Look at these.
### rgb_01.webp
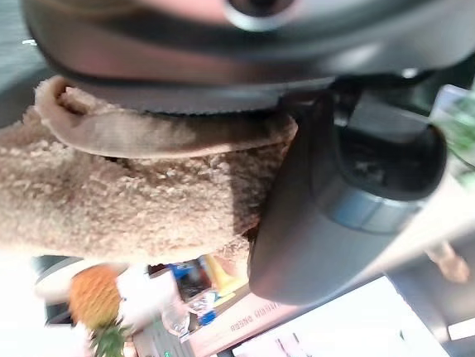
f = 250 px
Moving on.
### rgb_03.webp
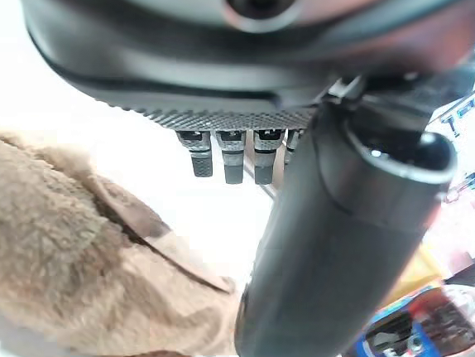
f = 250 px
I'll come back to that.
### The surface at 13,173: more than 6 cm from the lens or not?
Yes.

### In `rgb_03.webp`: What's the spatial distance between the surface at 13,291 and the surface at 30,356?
Approx. 3.8 cm.

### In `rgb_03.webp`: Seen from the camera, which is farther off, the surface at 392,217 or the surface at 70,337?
The surface at 70,337.

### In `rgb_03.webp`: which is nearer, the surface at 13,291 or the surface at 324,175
The surface at 324,175.

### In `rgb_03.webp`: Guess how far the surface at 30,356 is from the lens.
Approx. 10.4 cm.

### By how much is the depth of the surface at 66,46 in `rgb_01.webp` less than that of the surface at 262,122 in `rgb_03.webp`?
2.4 cm.

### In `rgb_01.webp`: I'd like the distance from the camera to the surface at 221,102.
Approx. 6.3 cm.

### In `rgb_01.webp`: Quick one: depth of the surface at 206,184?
Approx. 7.4 cm.

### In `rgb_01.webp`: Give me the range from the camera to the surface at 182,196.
Approx. 7.4 cm.

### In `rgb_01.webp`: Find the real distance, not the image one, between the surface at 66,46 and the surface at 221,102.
Approx. 3.3 cm.

